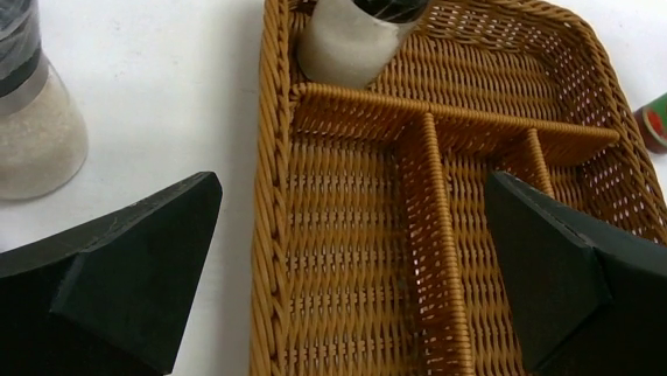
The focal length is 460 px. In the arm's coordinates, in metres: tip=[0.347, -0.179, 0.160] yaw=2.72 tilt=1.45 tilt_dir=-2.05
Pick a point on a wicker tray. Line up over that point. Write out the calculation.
Wicker tray: pixel (379, 306)
Going straight down, the gripper lands at: (286, 257)
Offset right in the picture ≈ 0.070 m
Offset up in the picture ≈ -0.009 m
Picture right, in the arm's axes = (cos(yaw), sin(yaw)) = (cos(2.72), sin(2.72)) = (-0.912, 0.409)
Picture up, in the arm's axes = (-sin(yaw), cos(yaw)) = (-0.409, -0.912)
Move = offset right × picture right + offset up × picture up = 0.070 × (-0.912, 0.409) + (-0.009) × (-0.409, -0.912) = (-0.060, 0.037) m
New position = tip + move = (0.347, -0.179) + (-0.060, 0.037) = (0.287, -0.142) m
Length of the move = √((-0.060)² + 0.037²) = 0.070 m
Lined up before the move (within 0.02 m)? 0.070 ≥ 0.02, so no
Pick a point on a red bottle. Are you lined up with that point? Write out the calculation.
Red bottle: pixel (665, 119)
Going straight down, the gripper lands at: (286, 257)
Offset right in the picture ≈ 0.356 m
Offset up in the picture ≈ 0.173 m
Picture right, in the arm's axes = (cos(yaw), sin(yaw)) = (cos(2.72), sin(2.72)) = (-0.912, 0.409)
Picture up, in the arm's axes = (-sin(yaw), cos(yaw)) = (-0.409, -0.912)
Move = offset right × picture right + offset up × picture up = 0.356 × (-0.912, 0.409) + 0.173 × (-0.409, -0.912) = (-0.395, -0.012) m
New position = tip + move = (0.347, -0.179) + (-0.395, -0.012) = (-0.048, -0.191) m
Length of the move = √((-0.395)² + (-0.012)²) = 0.395 m
Lined up (within 0.02 m)? 0.395 ≥ 0.02, so no
